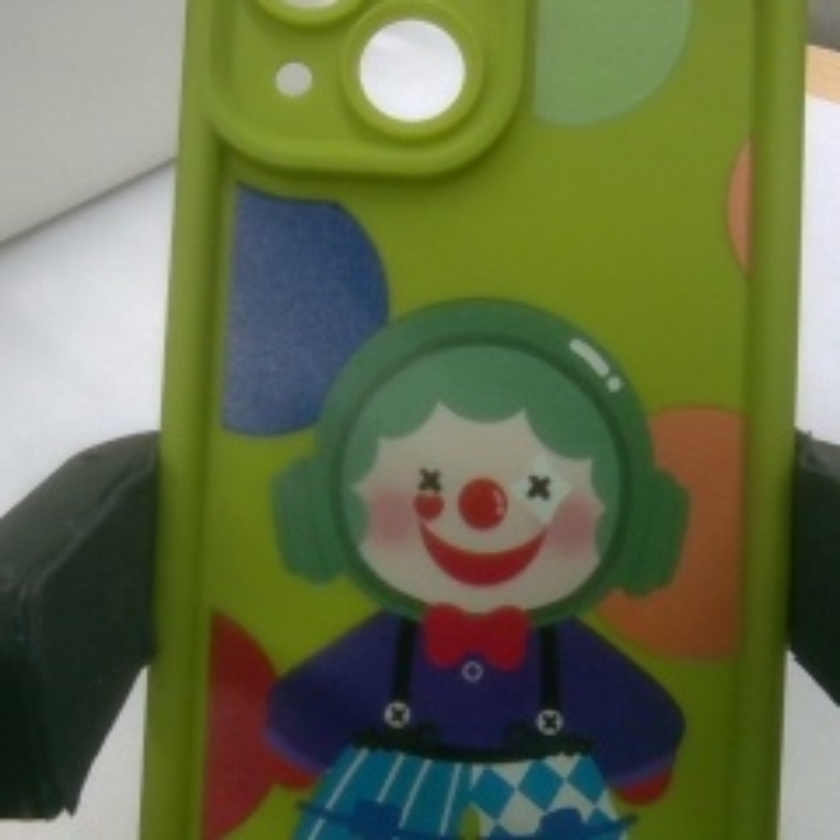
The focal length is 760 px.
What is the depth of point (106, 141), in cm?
29.9
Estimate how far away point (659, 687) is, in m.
0.081
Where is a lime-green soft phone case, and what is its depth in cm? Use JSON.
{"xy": [474, 463], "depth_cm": 8.1}
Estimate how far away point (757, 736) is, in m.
0.080
